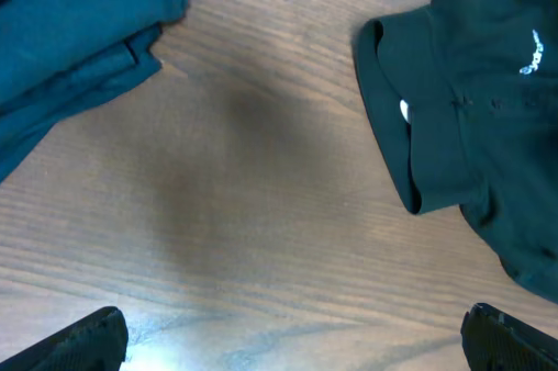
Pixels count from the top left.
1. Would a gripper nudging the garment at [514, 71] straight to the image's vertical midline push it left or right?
left
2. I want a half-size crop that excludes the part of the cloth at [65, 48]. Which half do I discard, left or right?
left
